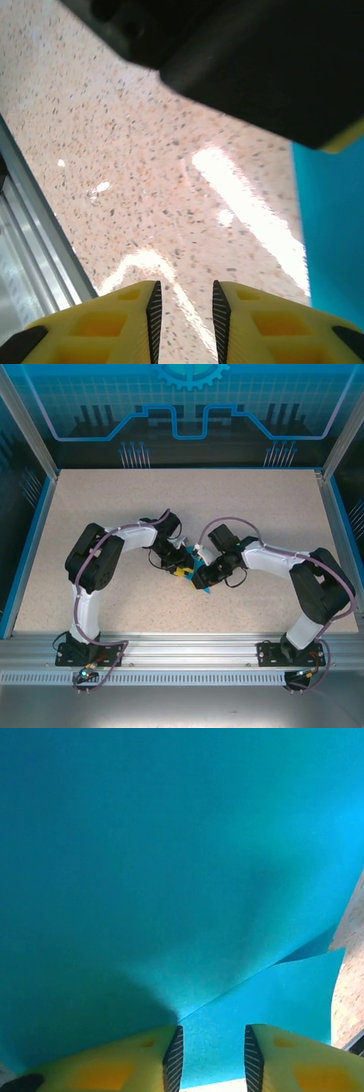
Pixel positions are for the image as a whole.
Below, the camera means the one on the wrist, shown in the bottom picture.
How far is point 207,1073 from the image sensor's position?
118 mm

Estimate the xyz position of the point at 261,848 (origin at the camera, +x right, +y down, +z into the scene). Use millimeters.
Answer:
(17, -13, 70)

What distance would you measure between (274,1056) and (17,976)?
50mm

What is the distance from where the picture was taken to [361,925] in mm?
137

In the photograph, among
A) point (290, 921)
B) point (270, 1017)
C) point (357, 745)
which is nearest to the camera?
point (357, 745)

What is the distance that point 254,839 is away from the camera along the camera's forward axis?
0.067 meters

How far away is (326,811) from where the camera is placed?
76 mm

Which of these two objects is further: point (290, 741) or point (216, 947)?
point (216, 947)

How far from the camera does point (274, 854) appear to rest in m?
0.073

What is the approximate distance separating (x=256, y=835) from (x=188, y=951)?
2.8 cm

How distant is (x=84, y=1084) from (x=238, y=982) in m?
0.049

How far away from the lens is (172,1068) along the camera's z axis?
81 mm

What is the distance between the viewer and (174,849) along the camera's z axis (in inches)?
2.25

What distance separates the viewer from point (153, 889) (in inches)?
2.35

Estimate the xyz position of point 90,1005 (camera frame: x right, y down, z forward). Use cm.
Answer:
(-1.7, 1.8, 6.7)

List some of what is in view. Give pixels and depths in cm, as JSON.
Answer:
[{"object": "blue paper", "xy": [146, 860], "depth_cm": 5.5}]

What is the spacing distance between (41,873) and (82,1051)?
0.141ft

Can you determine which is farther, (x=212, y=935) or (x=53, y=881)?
(x=212, y=935)
